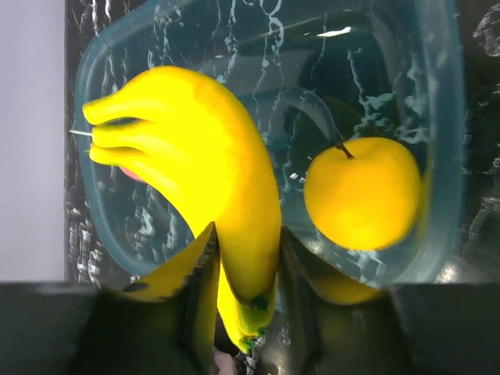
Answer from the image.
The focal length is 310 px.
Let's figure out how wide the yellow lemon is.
0.075 m

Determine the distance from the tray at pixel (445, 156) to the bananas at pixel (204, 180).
0.169 m

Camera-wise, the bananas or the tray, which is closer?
The bananas

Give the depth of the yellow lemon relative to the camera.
0.183 m

